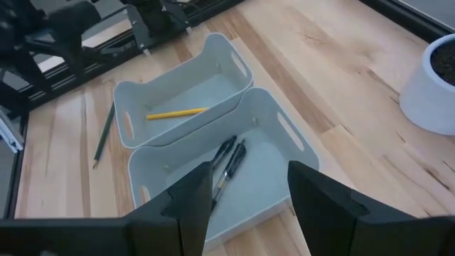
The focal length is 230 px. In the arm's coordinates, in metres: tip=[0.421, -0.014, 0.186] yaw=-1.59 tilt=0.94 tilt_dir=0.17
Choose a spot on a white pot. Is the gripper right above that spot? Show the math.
White pot: at (427, 96)
Going straight down, the gripper lands at: (277, 232)
Error right in the image ≈ 0.186 m
Error up in the image ≈ 0.130 m
Image right, in the arm's axes = (cos(yaw), sin(yaw)) = (cos(-1.59), sin(-1.59)) = (-0.019, -1.000)
Image up, in the arm's axes = (-sin(yaw), cos(yaw)) = (1.000, -0.019)
Move = error right × image right + error up × image up = 0.186 × (-0.019, -1.000) + 0.130 × (1.000, -0.019) = (0.126, -0.188) m
Target = tip + move = (0.421, -0.014) + (0.126, -0.188) = (0.547, -0.202) m
Length of the move = √(0.126² + (-0.188)²) = 0.226 m
Lined up (within 0.02 m)? 0.226 ≥ 0.02, so no
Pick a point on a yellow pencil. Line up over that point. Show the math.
Yellow pencil: at (174, 114)
Going straight down, the gripper lands at: (277, 232)
Error right in the image ≈ -0.156 m
Error up in the image ≈ 0.193 m
Image right, in the arm's axes = (cos(yaw), sin(yaw)) = (cos(-1.59), sin(-1.59)) = (-0.019, -1.000)
Image up, in the arm's axes = (-sin(yaw), cos(yaw)) = (1.000, -0.019)
Move = error right × image right + error up × image up = -0.156 × (-0.019, -1.000) + 0.193 × (1.000, -0.019) = (0.196, 0.152) m
Target = tip + move = (0.421, -0.014) + (0.196, 0.152) = (0.617, 0.138) m
Length of the move = √(0.196² + 0.152²) = 0.248 m
Already lined up (within 0.02 m)? 0.248 ≥ 0.02, so no
